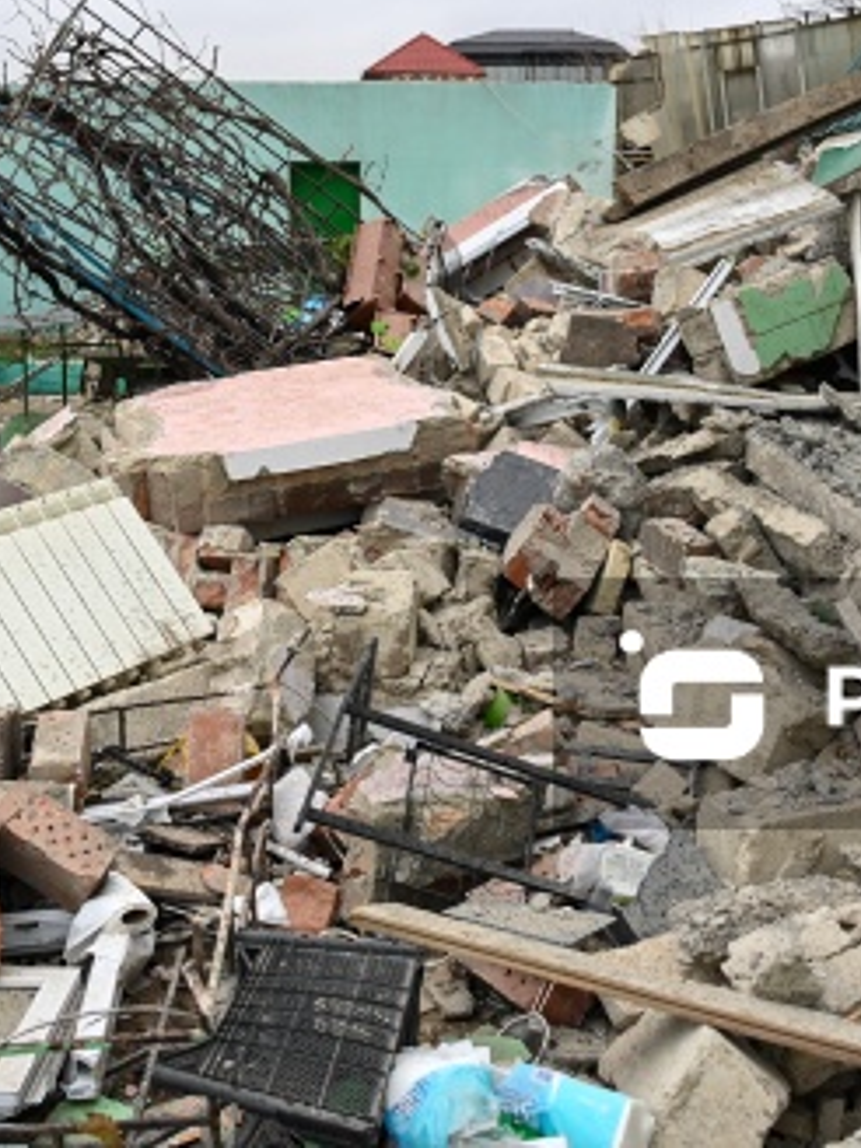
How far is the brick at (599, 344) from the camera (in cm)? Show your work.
Opposite edges: (560, 342), (639, 342)
Physical span ~ 36.8 cm
Apparent span = 639 - 560 = 79 px
Focal length ~ 1530 px
Depth = focal length * physical span / apparent span = 1530 * 36.8 / 79 = 712.7 cm
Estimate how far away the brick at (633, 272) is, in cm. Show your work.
Opposite edges: (605, 265), (661, 265)
Physical span ~ 28.8 cm
Apparent span = 661 - 605 = 56 px
Depth = focal length * physical span / apparent span = 1530 * 28.8 / 56 = 786.9 cm
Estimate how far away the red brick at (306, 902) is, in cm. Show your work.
Opposite edges: (280, 893), (340, 893)
Physical span ~ 16.0 cm
Apparent span = 340 - 280 = 60 px
Depth = focal length * physical span / apparent span = 1530 * 16.0 / 60 = 408.0 cm
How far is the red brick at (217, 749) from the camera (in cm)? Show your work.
Opposite edges: (213, 705), (213, 777)
Physical span ~ 22.2 cm
Apparent span = 777 - 705 = 72 px
Depth = focal length * physical span / apparent span = 1530 * 22.2 / 72 = 471.8 cm
